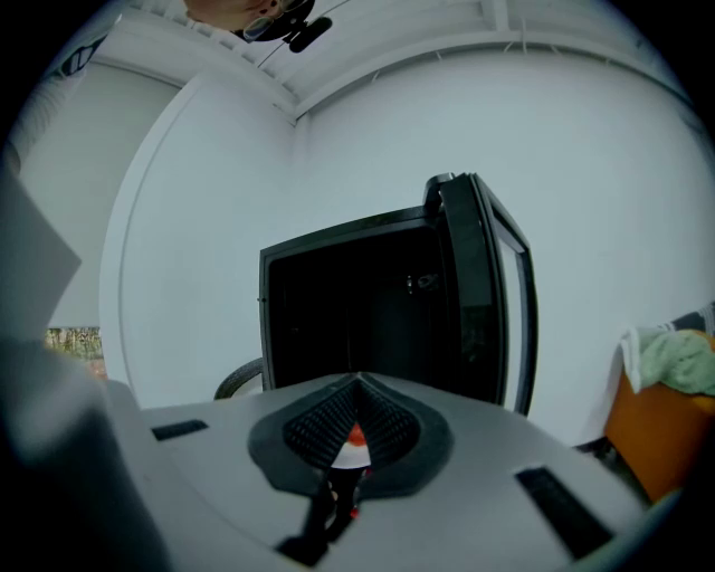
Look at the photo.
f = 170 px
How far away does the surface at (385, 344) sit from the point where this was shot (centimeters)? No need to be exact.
49 centimetres
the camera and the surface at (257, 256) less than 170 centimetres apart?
Yes
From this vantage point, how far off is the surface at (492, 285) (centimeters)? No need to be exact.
13 centimetres
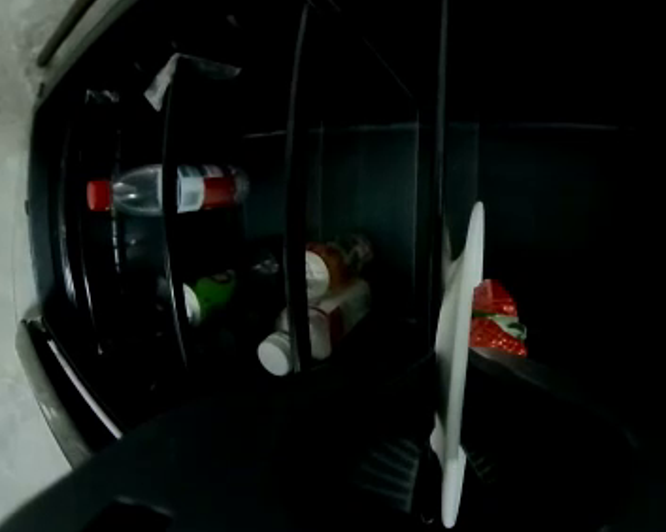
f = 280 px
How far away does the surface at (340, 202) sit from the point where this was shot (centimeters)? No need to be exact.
39 centimetres
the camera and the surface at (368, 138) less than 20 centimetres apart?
No
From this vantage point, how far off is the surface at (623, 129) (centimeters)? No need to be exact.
18 centimetres
